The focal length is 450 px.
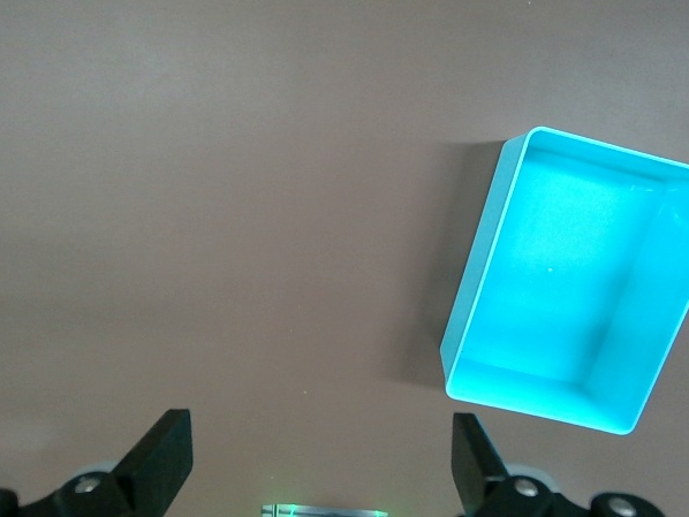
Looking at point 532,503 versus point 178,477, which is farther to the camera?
point 178,477

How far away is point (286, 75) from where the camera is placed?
0.54m

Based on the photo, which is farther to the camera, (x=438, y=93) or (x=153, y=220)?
(x=153, y=220)

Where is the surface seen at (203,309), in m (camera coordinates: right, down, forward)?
(-0.192, 0.069, 0.610)

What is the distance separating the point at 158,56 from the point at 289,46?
15.9cm

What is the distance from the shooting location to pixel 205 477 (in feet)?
2.21

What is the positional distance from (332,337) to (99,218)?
344 mm

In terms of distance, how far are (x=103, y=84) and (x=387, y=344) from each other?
1.606 ft

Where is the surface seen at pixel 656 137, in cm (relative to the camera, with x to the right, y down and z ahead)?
(39.1, -15.2, 54.5)

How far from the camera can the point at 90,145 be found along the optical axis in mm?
563

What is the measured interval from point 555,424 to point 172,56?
71.4 cm

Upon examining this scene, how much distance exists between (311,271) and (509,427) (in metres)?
0.37

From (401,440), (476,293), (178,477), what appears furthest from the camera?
(401,440)

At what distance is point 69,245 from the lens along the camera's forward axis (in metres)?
0.59

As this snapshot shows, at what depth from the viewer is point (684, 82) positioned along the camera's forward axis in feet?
1.74

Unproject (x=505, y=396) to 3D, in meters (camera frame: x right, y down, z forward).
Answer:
(0.199, 0.171, 0.544)

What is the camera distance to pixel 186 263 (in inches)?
23.44

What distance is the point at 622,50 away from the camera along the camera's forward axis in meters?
0.52

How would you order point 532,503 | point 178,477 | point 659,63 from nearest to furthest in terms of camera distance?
point 532,503 < point 178,477 < point 659,63

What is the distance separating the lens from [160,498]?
12.7cm

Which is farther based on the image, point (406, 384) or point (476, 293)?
point (406, 384)

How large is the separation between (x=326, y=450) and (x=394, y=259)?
306 millimetres

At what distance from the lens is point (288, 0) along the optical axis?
52.0cm
